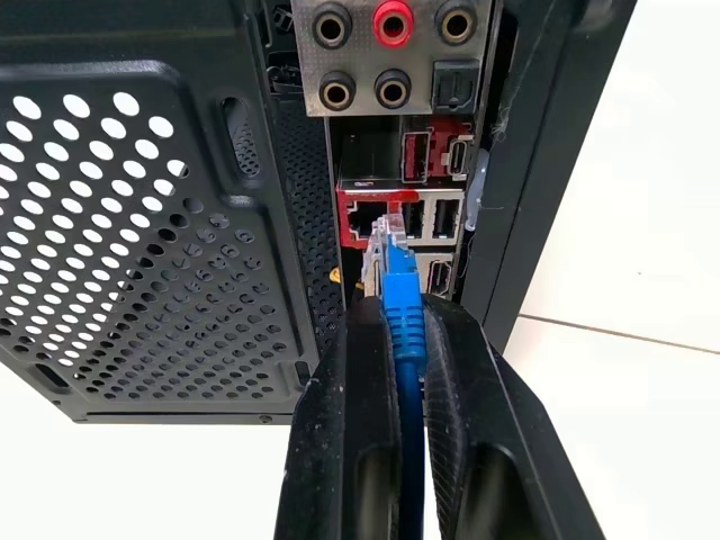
Tell me how much more distant the port at (363, 218) is than the point at (582, 61). [centimeters]
3.9 centimeters.

Tell me how much more distant the point at (261, 407) is than the USB sockets at (433, 216). [centimeters]
7.0 centimeters.

Tell me how much more distant the point at (482, 177) is than the point at (503, 19). [centimeters]
2.4 centimeters.

Taking depth into account, what's the distance between the USB sockets at (433, 216) and the point at (504, 289) (centimeters)?
3.4 centimeters.

